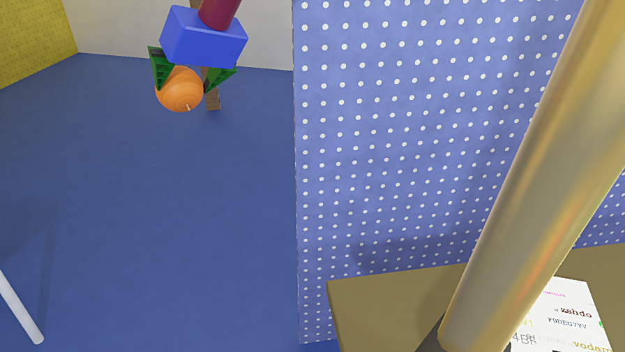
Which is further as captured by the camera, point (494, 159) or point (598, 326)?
point (494, 159)

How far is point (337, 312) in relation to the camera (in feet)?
1.986

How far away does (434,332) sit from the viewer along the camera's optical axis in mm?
419

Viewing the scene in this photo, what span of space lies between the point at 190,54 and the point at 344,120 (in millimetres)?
389

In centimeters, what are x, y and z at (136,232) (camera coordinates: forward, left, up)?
(166.0, 72.6, -23.4)

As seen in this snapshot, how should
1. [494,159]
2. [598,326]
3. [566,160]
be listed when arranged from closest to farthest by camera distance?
[566,160]
[598,326]
[494,159]

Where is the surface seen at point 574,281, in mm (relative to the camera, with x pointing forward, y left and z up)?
(641, -417, -168)

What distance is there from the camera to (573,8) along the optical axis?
0.770m

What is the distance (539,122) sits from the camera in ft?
0.815

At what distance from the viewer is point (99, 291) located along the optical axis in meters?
1.417

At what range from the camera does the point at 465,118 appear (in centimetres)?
87.4

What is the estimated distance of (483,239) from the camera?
0.315 metres

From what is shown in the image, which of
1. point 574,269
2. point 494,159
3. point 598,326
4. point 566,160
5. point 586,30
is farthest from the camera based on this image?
point 494,159

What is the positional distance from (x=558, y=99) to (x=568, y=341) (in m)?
0.473

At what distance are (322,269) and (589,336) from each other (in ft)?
2.059

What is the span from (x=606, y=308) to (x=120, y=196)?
71.90 inches

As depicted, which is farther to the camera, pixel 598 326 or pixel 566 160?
pixel 598 326

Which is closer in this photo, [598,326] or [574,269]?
[598,326]

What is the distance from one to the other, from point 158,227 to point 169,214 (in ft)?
0.273

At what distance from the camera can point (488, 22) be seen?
757 mm

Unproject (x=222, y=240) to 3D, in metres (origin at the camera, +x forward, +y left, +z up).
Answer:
(1.627, 0.365, -0.261)

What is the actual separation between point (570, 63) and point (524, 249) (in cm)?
12.8

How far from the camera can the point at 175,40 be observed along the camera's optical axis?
48.6 cm
